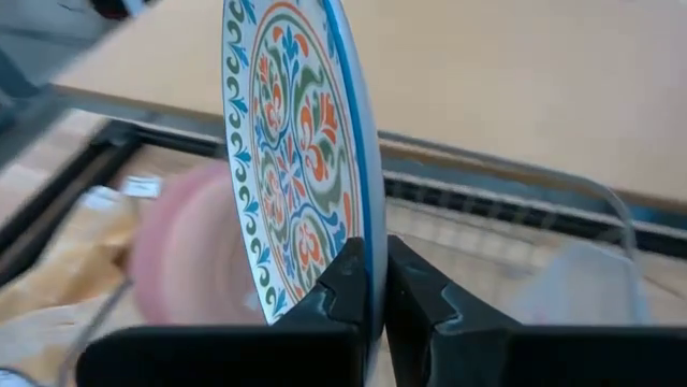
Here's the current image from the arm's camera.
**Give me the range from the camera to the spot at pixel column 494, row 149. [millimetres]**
About 525 mm from the camera.

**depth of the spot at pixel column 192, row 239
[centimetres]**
28.6 cm or so.

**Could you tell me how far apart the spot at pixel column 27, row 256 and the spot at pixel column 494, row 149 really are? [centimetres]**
About 66.2 cm.

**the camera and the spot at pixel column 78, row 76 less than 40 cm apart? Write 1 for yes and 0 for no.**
0

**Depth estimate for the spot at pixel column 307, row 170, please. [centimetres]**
Somewhere near 15.1 cm.

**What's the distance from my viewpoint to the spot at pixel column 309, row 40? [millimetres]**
It's 129 mm away.

